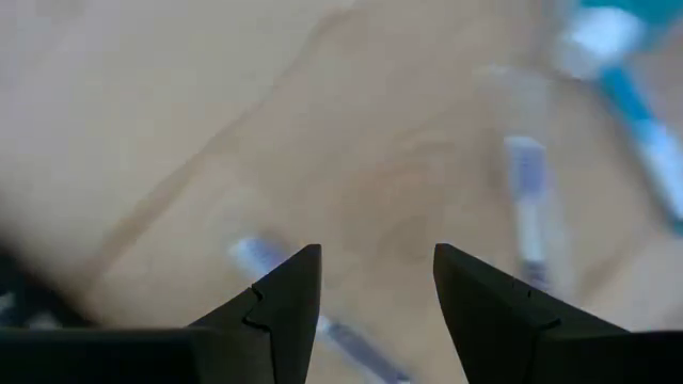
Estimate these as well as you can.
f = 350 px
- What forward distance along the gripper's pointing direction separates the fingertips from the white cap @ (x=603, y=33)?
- 86 mm forward.
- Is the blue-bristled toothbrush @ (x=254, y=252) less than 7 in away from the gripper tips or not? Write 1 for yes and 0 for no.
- 1
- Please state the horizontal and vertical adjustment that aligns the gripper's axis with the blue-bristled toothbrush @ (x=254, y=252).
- 58 mm left; 36 mm down.
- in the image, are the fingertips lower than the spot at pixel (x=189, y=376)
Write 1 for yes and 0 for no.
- 0.
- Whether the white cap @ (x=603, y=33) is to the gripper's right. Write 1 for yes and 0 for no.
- 1
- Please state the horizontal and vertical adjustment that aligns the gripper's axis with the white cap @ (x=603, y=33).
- 115 mm right; 73 mm up.
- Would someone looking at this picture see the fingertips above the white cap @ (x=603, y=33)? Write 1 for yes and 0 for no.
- 0.
